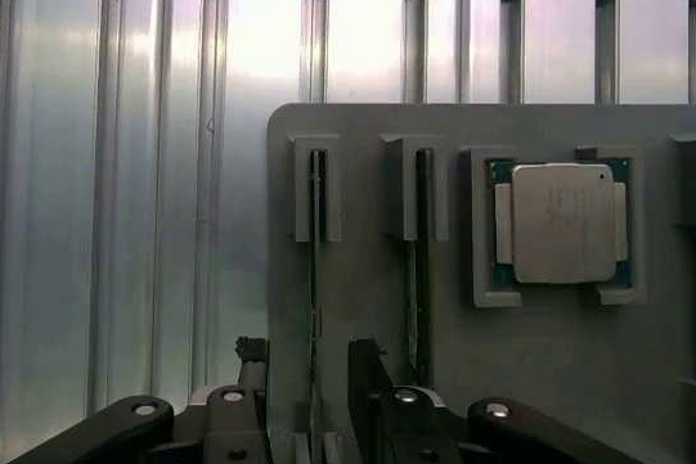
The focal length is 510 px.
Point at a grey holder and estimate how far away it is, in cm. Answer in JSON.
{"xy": [363, 174], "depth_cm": 19.2}
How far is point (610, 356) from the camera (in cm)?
19.2
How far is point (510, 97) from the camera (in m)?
0.205
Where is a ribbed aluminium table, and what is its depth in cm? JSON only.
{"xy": [68, 174], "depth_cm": 19.6}
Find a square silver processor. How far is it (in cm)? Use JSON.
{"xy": [556, 224], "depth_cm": 18.0}
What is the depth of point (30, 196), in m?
0.195
